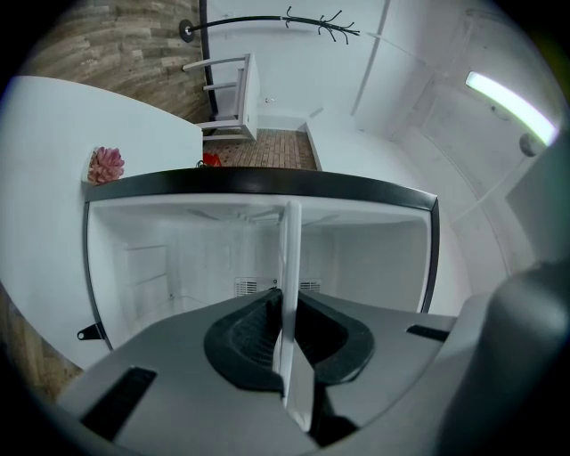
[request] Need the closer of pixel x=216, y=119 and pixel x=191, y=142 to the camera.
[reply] pixel x=191, y=142
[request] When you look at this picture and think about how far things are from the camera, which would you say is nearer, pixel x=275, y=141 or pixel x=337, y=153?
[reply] pixel x=337, y=153
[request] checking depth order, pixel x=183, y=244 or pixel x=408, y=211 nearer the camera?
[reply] pixel x=408, y=211
